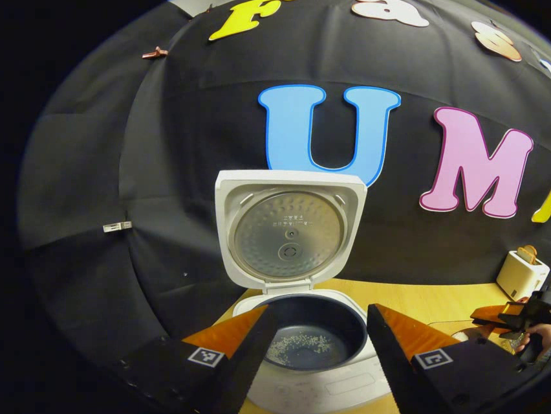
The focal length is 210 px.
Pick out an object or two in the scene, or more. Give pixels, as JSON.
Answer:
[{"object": "toaster", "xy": [520, 274]}, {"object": "white rice cooker", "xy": [318, 387]}]

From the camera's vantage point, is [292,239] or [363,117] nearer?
[292,239]

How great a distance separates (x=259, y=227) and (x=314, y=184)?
0.12m

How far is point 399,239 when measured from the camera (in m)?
0.48

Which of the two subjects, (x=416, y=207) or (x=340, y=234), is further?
(x=416, y=207)

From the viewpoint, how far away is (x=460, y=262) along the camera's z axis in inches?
17.14

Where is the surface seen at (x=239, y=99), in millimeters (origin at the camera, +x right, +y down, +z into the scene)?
(-112, -319, 478)

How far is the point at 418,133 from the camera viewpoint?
0.36 m

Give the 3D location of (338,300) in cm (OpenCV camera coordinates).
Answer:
(12.0, 21.7, 36.8)

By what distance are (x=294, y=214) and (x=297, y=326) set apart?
0.29 m

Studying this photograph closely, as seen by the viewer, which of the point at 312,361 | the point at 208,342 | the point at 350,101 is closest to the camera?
the point at 208,342

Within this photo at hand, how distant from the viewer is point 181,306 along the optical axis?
67.1cm

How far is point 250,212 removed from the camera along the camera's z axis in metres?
0.31

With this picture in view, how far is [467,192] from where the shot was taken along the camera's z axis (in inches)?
13.67

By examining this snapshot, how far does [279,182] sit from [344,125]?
0.26 meters

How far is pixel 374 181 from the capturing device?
17.20 inches

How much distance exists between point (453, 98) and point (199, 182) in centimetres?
74.5

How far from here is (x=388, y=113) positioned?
36.8 centimetres
